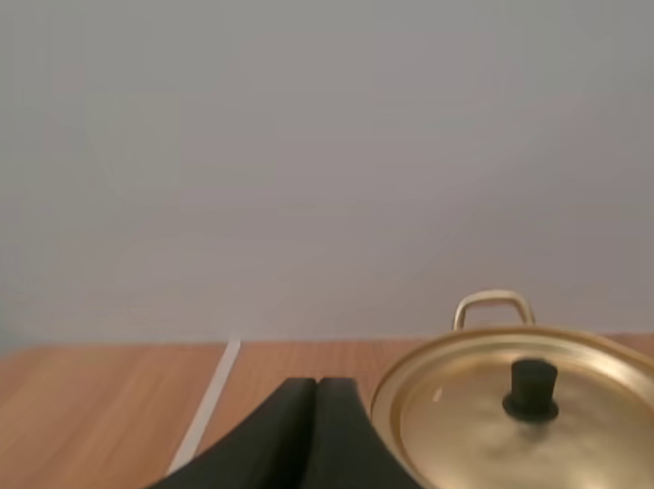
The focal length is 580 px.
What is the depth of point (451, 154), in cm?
44.0
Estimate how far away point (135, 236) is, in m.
0.48
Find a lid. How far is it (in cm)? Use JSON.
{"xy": [546, 433], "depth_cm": 27.4}
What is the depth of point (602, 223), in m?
0.46
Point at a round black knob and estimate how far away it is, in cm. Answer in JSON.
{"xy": [530, 403], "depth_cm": 28.2}
